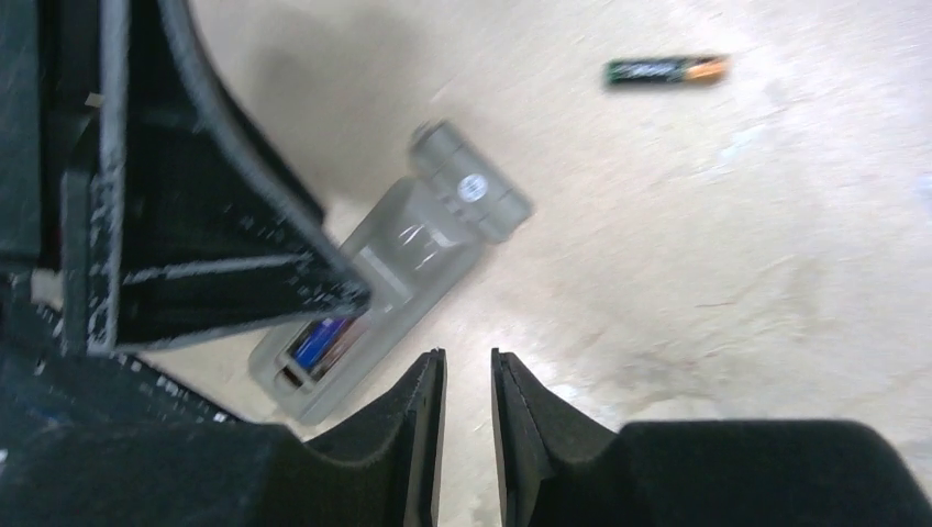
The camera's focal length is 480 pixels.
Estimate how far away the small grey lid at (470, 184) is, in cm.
21.4
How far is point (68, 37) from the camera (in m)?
0.104
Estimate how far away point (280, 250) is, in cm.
14.3
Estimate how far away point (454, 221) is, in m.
0.206
